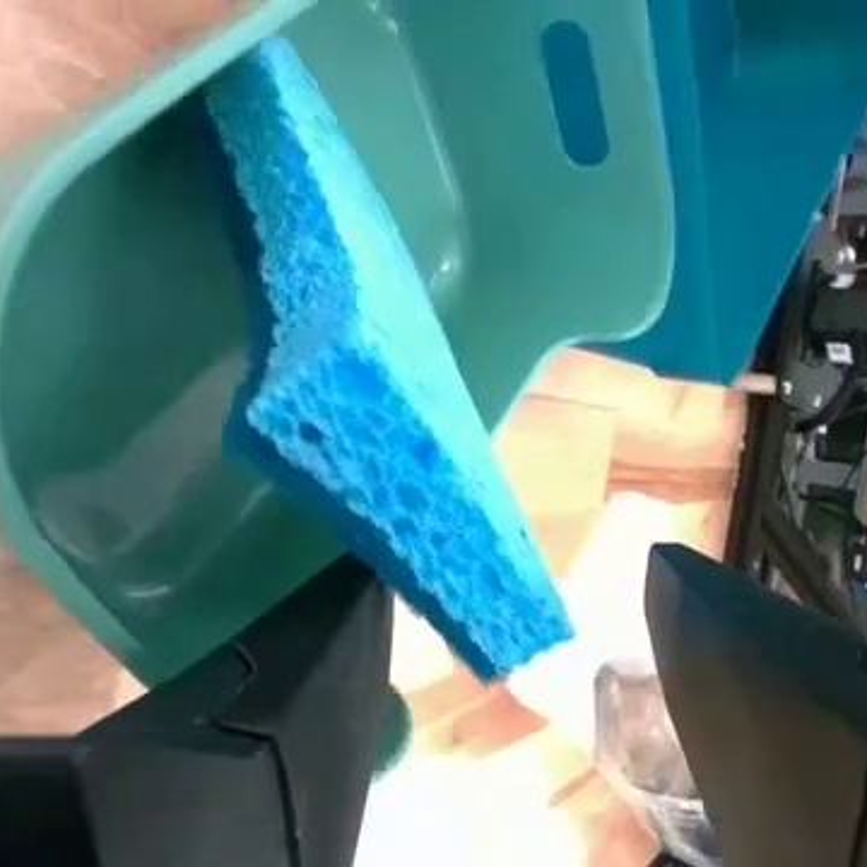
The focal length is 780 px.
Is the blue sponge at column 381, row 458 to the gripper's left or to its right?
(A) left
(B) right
A
